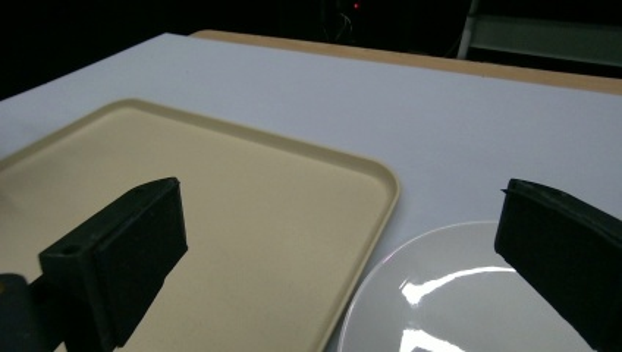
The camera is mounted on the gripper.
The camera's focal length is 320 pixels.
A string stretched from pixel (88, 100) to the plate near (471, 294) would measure fifty-one centimetres.
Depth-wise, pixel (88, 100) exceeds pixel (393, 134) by eleven centimetres.
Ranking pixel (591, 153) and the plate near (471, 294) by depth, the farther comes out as pixel (591, 153).
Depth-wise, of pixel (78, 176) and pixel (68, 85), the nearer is pixel (78, 176).
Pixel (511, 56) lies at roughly one hundred fifty centimetres from the camera.
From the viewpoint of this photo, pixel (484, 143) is thirty centimetres away.
